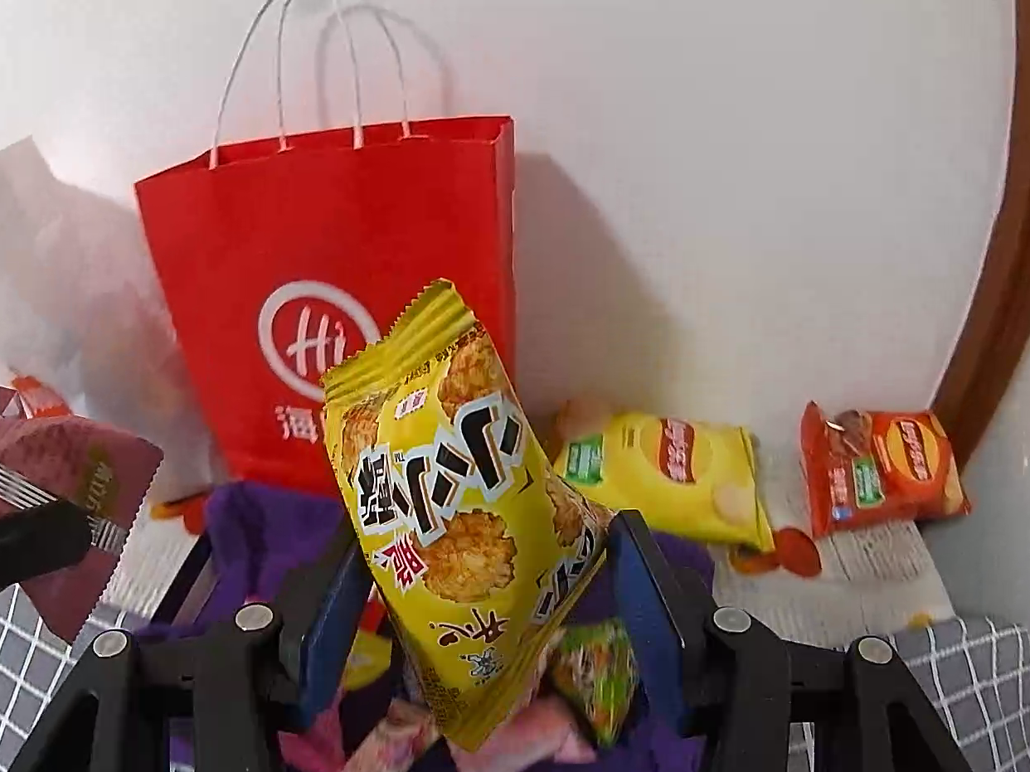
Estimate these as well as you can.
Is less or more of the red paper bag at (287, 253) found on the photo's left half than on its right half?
More.
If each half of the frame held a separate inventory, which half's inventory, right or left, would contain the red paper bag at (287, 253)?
Left.
